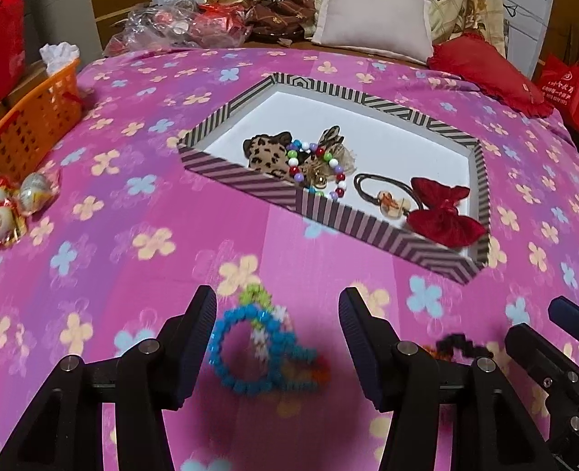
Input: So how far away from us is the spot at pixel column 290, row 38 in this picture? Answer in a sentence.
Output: The camera is 72.6 cm from the spot at pixel column 290, row 38.
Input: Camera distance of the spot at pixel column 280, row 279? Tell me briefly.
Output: Somewhere near 22.7 cm.
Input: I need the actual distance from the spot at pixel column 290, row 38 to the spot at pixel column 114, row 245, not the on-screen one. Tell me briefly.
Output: Estimated: 81.1 cm.
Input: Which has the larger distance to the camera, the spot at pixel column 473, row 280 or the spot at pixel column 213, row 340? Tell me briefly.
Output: the spot at pixel column 473, row 280
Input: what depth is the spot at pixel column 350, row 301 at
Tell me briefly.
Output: Roughly 10.9 cm from the viewpoint.
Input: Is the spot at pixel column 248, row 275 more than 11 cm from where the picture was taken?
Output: yes
